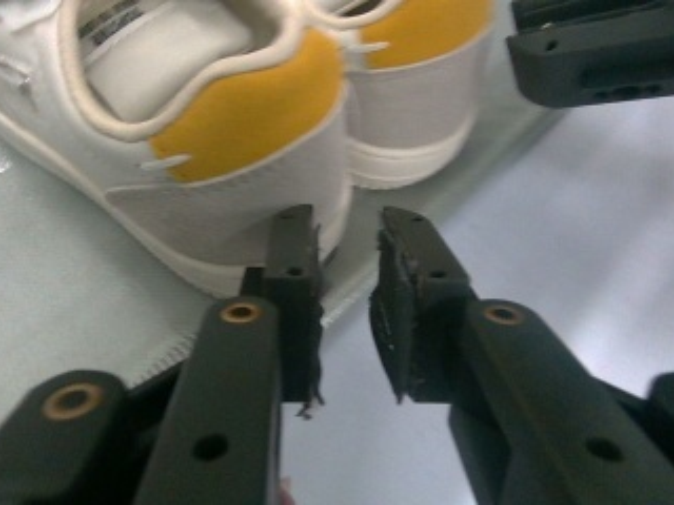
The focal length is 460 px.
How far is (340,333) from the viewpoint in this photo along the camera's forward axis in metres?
0.141

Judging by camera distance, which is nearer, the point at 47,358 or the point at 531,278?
the point at 47,358

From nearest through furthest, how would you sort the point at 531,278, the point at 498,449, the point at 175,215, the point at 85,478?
the point at 85,478
the point at 498,449
the point at 175,215
the point at 531,278

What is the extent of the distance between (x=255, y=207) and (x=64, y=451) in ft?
0.214

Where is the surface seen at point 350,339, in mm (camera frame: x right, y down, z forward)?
(4, 27, 141)

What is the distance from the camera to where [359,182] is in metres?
0.161

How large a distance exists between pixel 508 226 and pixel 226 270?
10.4 centimetres

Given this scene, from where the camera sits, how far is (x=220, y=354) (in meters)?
0.064

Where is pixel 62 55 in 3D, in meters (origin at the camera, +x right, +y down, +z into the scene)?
(-0.062, -0.044, 0.100)

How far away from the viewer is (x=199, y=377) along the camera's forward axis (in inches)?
2.33

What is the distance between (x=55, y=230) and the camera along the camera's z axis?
144 mm

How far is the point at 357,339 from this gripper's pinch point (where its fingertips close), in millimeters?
33

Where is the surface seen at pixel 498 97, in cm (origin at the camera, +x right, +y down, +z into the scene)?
(6.7, -6.5, 19.4)

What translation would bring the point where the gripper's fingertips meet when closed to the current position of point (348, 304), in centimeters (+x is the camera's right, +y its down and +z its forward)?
(-0.1, 0.9, 2.9)

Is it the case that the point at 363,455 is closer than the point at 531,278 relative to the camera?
Yes

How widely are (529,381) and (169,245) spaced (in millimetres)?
97

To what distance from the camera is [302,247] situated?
8.8 cm

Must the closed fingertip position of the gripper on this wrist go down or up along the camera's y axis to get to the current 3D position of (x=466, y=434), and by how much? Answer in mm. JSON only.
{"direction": "down", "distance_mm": 24}

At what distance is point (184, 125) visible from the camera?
95 mm

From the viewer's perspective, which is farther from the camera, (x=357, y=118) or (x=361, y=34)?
(x=357, y=118)

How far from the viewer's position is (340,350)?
139mm

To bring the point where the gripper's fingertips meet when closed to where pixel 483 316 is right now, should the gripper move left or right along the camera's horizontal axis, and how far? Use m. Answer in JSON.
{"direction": "right", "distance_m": 0.019}

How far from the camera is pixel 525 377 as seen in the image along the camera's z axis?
0.205 feet

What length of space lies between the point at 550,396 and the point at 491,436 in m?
0.016

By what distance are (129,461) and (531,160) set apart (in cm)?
17.4

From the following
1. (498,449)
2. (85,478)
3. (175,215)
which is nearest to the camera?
(85,478)

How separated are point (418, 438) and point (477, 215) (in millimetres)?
81
